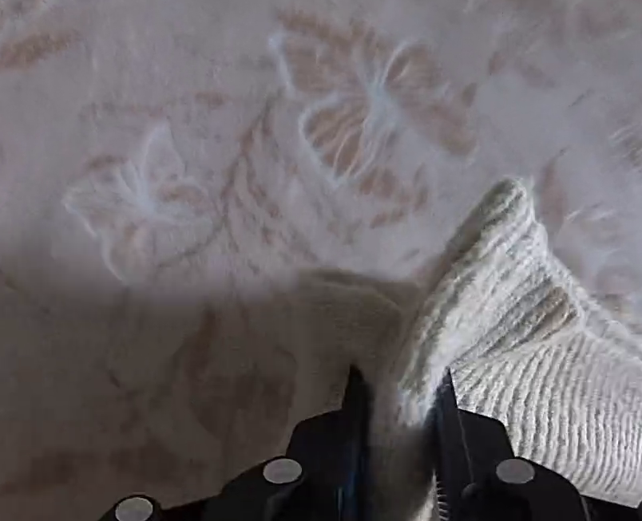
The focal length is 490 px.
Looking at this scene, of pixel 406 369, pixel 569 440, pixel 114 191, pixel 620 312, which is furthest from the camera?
pixel 620 312

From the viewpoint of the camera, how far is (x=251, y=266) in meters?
0.212

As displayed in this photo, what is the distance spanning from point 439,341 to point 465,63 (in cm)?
26.0

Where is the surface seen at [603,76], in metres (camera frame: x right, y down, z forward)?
(0.246, -0.166, 0.362)

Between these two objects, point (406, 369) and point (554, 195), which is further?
point (554, 195)

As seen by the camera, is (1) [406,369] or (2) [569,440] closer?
(1) [406,369]

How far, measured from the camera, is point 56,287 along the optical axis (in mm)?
183

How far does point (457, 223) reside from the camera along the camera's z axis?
250mm

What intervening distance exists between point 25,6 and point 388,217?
0.259 m

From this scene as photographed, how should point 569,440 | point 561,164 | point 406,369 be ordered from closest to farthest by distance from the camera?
1. point 406,369
2. point 569,440
3. point 561,164

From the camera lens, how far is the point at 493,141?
28.5 centimetres

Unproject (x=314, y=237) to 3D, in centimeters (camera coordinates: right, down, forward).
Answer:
(-0.3, -1.1, 22.6)

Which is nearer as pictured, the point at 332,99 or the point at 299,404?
the point at 299,404

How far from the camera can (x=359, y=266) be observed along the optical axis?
226mm

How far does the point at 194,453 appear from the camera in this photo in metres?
0.173

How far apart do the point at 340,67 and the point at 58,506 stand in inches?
10.47

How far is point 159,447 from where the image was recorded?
0.170 m

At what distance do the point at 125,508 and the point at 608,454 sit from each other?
192mm

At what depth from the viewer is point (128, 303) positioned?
190 millimetres

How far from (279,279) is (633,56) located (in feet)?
1.480

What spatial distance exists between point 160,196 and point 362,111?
123mm

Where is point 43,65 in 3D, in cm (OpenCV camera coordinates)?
(-15.6, -10.3, 22.2)

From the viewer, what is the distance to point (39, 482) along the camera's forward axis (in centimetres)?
15.0
